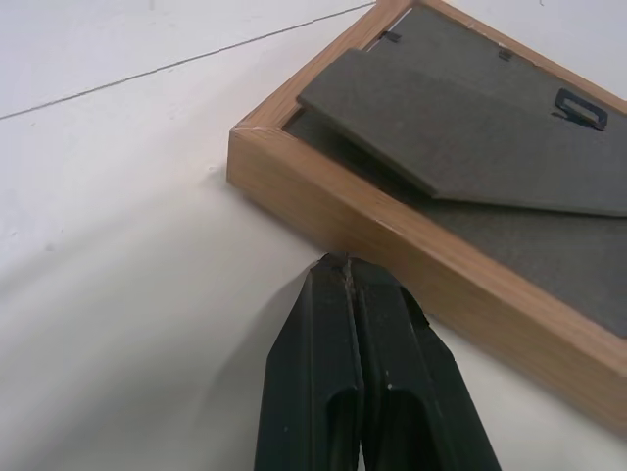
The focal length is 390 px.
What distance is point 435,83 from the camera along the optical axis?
11.1 cm

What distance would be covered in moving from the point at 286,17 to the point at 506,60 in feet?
0.30

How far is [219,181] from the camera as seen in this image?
0.359 feet

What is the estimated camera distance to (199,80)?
0.412 ft

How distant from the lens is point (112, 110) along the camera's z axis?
0.11m

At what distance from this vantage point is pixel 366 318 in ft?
0.21

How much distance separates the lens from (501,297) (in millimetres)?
88

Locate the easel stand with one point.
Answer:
[460,138]

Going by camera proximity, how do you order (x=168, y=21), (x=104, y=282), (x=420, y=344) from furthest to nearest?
(x=168, y=21) → (x=104, y=282) → (x=420, y=344)

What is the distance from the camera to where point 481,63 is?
0.481 feet

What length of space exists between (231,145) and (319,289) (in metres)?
0.04

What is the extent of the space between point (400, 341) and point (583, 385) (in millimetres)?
60

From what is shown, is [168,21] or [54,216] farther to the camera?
[168,21]

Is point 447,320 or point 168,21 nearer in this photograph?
point 447,320

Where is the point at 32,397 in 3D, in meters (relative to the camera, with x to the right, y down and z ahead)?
(-0.057, 0.033, 0.077)

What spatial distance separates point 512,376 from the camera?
0.333ft

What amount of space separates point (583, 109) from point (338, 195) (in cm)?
12.5

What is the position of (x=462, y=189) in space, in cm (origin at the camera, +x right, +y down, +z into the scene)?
(3.6, -1.1, 9.3)
